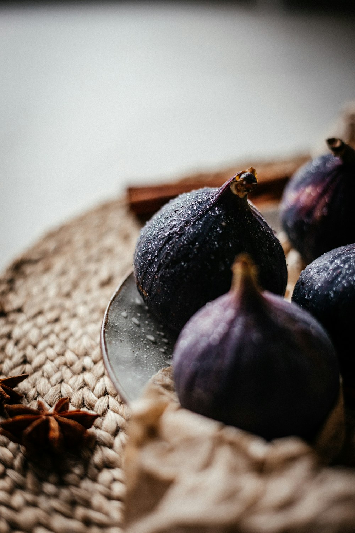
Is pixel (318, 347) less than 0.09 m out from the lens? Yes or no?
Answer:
no
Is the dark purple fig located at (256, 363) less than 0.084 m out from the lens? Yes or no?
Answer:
no
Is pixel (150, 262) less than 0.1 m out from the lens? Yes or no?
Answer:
no
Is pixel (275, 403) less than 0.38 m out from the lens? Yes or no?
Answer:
yes
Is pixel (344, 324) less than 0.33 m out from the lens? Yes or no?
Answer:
yes
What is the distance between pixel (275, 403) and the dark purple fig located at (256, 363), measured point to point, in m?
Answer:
0.012 m
